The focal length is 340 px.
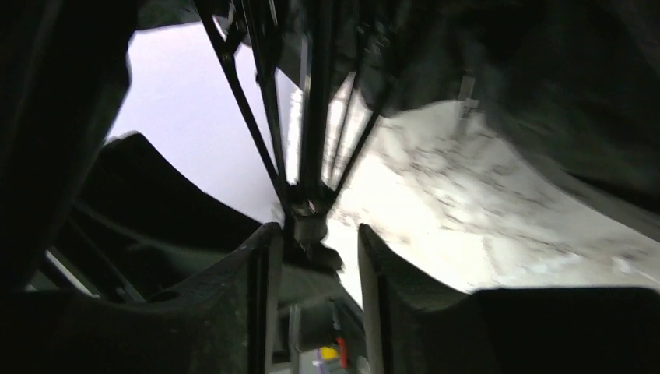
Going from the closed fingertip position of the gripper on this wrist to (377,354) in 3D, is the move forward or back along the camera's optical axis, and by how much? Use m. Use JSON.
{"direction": "back", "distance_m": 0.069}

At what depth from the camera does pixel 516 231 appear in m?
0.211

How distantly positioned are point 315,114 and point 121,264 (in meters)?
0.099

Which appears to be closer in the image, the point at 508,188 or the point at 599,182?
the point at 599,182

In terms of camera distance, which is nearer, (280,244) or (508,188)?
(280,244)

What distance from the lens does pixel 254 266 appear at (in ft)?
0.320

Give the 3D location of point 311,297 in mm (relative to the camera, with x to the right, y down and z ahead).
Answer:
(-10, 52, 163)

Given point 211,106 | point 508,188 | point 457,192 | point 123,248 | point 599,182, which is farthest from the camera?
point 211,106

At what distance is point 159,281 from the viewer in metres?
0.148

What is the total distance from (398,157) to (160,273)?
0.735 ft

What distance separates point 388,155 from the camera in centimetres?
32.6

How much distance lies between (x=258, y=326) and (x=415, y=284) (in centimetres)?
4.5

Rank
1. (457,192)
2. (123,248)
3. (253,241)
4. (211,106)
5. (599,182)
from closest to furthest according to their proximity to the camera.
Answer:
(253,241) → (123,248) → (599,182) → (457,192) → (211,106)

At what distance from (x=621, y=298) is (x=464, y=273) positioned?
235 millimetres

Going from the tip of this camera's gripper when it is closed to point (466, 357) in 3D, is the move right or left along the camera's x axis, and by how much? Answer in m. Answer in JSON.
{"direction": "right", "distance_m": 0.019}

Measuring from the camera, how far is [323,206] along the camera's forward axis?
0.471 ft

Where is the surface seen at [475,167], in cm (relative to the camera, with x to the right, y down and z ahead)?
(10.1, -1.5, 23.6)

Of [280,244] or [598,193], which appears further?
[598,193]

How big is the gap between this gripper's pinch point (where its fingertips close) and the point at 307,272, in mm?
20

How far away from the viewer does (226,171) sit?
2.003 ft

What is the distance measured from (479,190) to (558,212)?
0.055m

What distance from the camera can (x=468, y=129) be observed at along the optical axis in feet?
0.789

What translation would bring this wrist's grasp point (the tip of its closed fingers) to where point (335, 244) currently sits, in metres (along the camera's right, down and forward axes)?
(0.010, 0.052, 0.288)

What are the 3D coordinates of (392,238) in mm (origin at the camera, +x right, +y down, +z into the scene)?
(59, 48, 328)

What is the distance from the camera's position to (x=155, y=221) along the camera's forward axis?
0.461ft

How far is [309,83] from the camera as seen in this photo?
0.388 feet

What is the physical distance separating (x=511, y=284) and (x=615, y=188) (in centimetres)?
8.5
